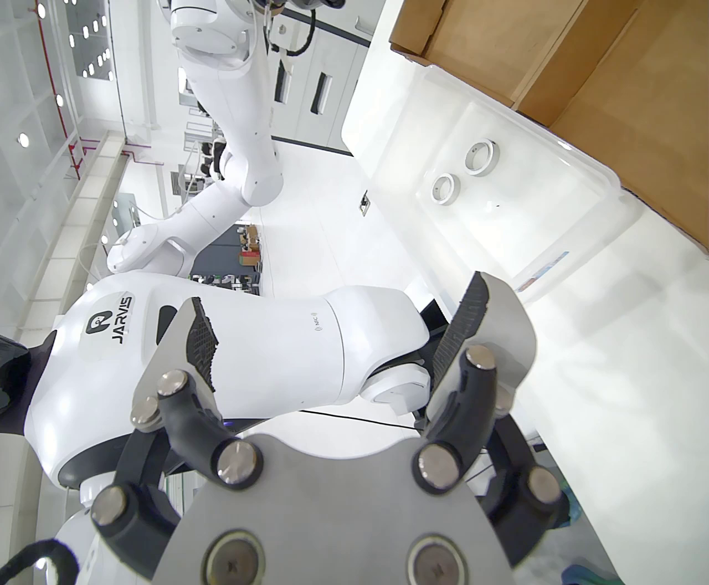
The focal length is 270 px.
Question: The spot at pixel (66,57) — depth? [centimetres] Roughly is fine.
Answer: It's about 371 cm away.

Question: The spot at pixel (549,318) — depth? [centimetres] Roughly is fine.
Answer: It's about 30 cm away.

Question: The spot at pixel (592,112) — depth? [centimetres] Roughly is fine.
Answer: It's about 25 cm away.

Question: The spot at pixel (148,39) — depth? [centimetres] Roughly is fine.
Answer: It's about 380 cm away.

